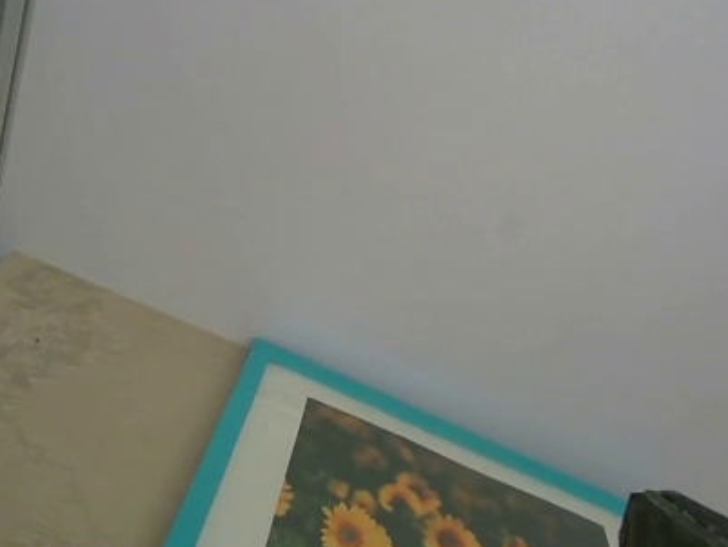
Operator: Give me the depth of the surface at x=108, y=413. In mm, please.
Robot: It's 543 millimetres away.
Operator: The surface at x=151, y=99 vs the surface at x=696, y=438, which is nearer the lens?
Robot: The nearer one is the surface at x=151, y=99.
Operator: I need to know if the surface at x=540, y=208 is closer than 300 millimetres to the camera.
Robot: No.
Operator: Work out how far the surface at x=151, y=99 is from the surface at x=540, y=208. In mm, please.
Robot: The distance is about 336 millimetres.
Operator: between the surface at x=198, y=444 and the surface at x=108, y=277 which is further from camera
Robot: The farther one is the surface at x=108, y=277.
